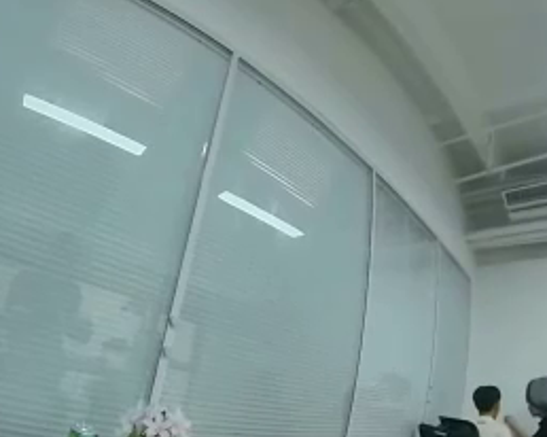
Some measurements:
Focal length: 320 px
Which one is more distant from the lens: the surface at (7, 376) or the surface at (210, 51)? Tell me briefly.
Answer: Farther: the surface at (210, 51)
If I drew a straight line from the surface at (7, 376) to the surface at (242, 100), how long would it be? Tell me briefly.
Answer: I'd say 4.4 feet.
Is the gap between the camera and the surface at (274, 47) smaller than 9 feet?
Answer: yes
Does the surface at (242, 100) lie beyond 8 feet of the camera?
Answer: no
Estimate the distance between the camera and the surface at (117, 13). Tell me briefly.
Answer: The camera is 3.5 feet from the surface at (117, 13).
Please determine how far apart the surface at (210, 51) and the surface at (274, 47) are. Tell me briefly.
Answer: Just about 1.6 feet.
